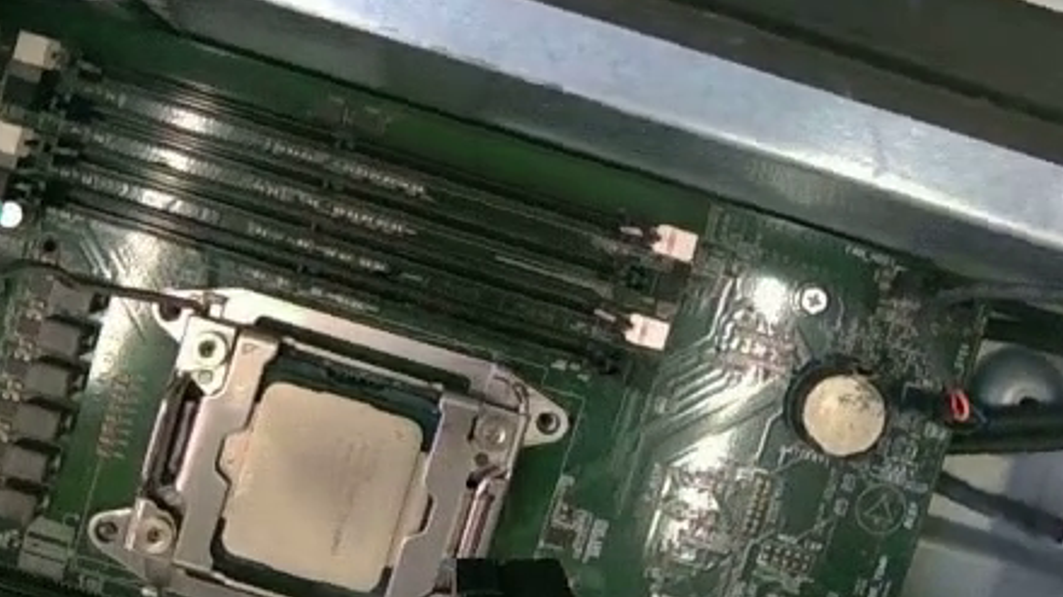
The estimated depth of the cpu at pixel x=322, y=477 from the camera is 23 cm.
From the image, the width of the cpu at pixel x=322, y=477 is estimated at 4 cm.
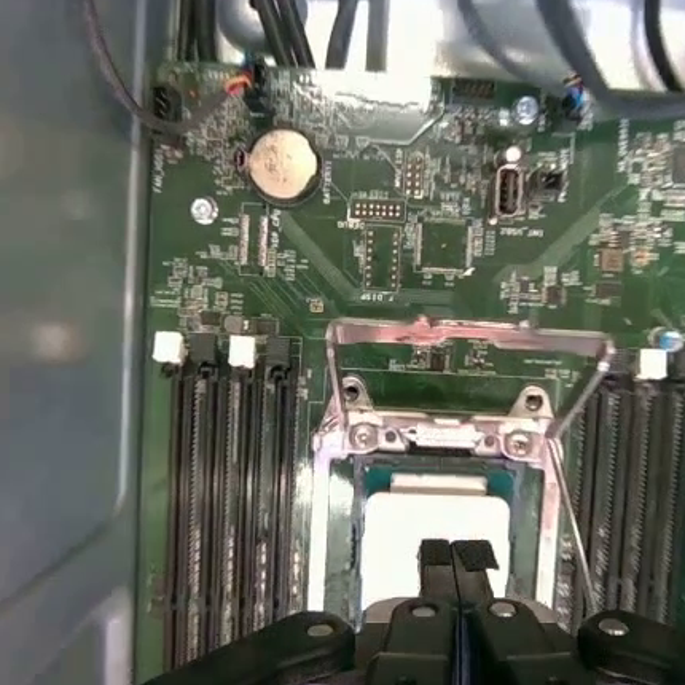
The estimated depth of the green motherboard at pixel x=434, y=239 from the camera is 19 cm.
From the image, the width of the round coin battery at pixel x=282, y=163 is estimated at 2 cm.
